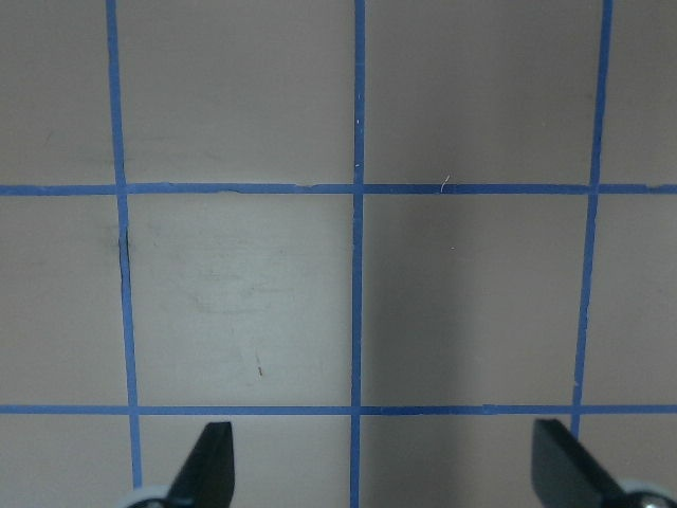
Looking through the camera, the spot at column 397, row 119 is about 48.9 cm away.
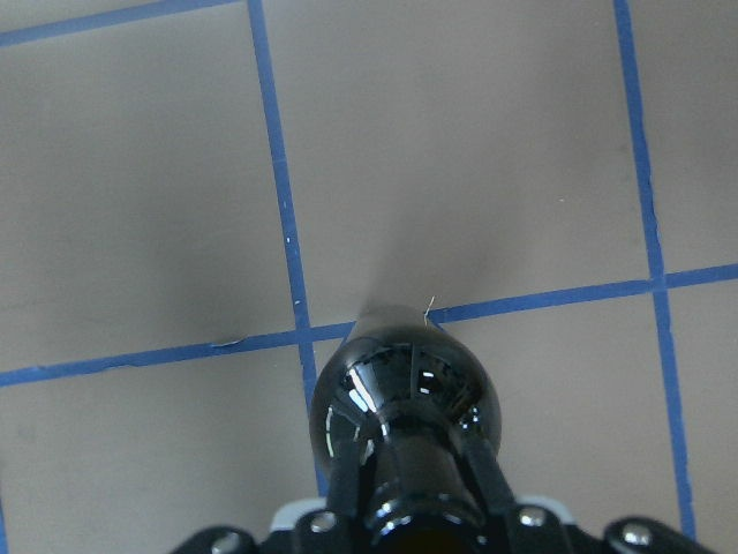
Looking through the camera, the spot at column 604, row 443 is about 36.1 cm away.
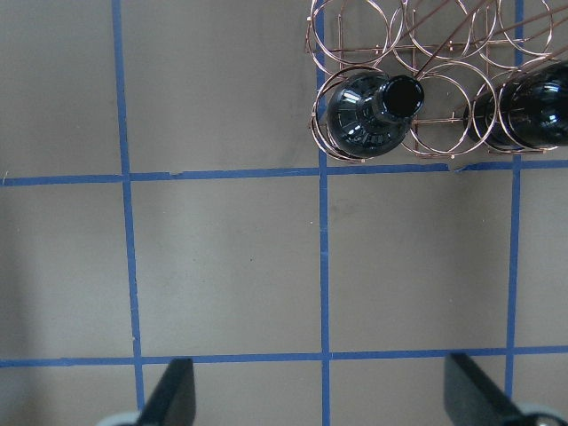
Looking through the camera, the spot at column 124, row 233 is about 51.9 cm away.
